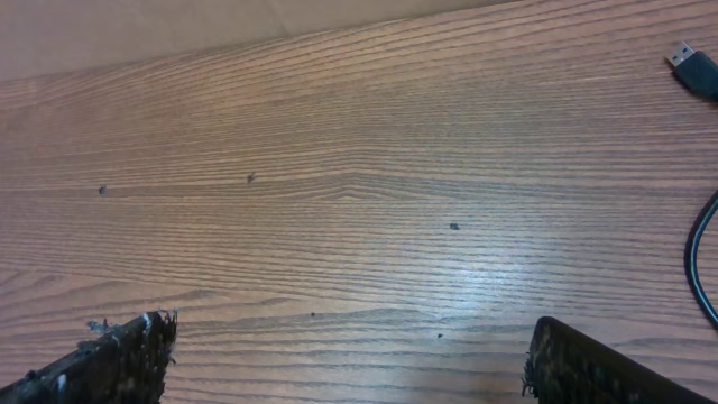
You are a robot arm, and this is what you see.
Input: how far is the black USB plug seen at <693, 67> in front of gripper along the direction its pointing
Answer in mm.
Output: 184
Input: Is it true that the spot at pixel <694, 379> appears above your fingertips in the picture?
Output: no
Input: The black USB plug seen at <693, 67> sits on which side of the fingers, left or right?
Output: right
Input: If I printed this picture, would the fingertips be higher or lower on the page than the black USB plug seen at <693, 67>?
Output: lower
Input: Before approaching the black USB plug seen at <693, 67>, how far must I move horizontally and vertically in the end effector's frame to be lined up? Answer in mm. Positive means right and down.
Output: 222, -52
